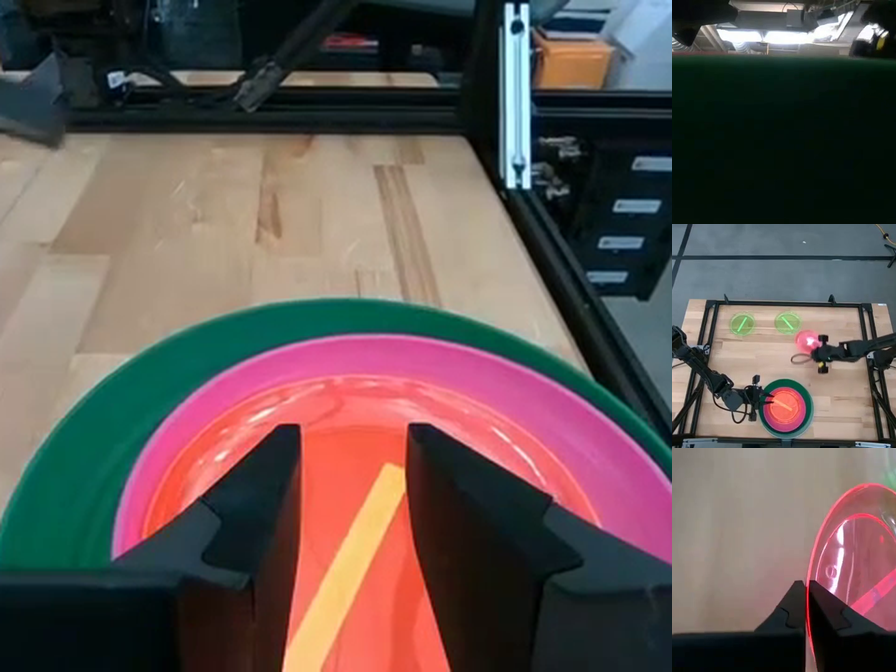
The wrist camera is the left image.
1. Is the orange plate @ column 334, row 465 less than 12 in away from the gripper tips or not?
yep
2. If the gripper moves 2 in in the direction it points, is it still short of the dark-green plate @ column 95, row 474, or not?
yep
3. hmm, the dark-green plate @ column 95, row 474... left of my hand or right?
left
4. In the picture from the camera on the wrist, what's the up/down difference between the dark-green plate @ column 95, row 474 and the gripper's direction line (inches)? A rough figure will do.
down 3 in
